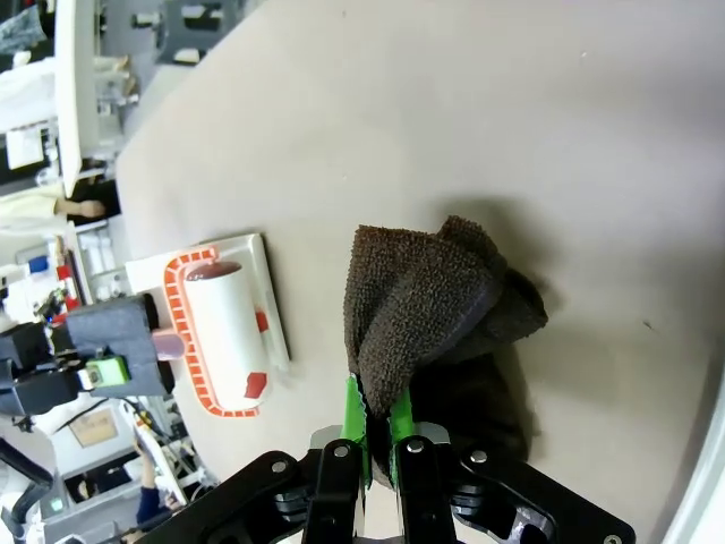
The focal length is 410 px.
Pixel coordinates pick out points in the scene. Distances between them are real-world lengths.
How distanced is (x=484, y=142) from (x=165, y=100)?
371 millimetres

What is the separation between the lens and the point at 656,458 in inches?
5.17

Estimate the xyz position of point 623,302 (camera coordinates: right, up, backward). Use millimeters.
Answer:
(98, -8, -134)

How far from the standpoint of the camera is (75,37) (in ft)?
3.417

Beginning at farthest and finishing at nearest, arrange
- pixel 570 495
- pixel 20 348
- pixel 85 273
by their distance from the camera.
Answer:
pixel 85 273 > pixel 20 348 > pixel 570 495

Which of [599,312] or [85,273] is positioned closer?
[599,312]

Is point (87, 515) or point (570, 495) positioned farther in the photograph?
point (87, 515)

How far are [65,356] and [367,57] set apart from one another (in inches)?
13.55

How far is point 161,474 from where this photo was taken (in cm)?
203.2

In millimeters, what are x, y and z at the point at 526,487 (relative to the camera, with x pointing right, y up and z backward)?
(37, -47, -80)

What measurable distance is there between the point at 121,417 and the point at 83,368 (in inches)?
112.08

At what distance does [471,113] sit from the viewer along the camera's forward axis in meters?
0.160

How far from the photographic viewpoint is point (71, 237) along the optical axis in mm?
1518

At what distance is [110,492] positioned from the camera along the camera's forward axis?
4.240m

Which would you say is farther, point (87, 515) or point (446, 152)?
point (87, 515)

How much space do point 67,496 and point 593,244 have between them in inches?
258.71

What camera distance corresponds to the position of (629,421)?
0.457ft

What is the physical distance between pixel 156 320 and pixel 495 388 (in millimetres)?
259

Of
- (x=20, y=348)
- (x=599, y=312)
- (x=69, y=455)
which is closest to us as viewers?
(x=599, y=312)

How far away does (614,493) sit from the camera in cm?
14.9

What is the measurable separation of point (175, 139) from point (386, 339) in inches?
14.67

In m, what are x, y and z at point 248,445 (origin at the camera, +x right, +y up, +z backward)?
(-0.141, -0.205, -0.473)

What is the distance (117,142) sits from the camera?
3.440 m
